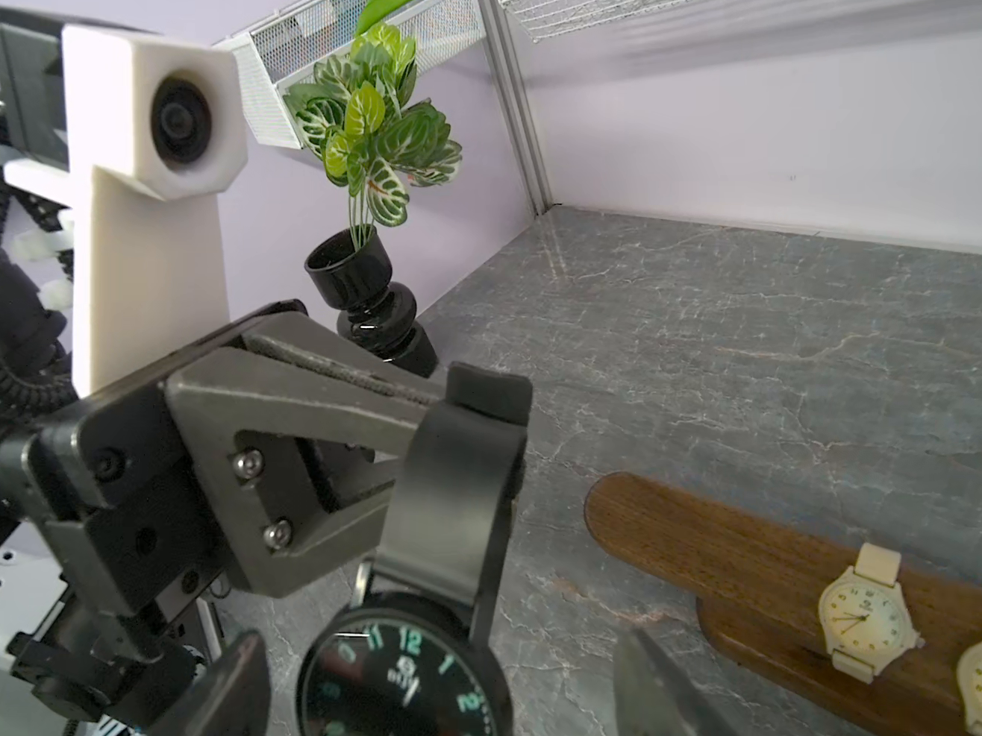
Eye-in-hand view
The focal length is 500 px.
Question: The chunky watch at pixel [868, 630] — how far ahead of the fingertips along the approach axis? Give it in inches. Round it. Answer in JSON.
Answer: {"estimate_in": 3}

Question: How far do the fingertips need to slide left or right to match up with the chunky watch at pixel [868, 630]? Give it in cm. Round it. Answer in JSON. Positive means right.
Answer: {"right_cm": 19}

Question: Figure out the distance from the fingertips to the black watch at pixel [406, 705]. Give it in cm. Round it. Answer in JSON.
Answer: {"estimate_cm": 1}

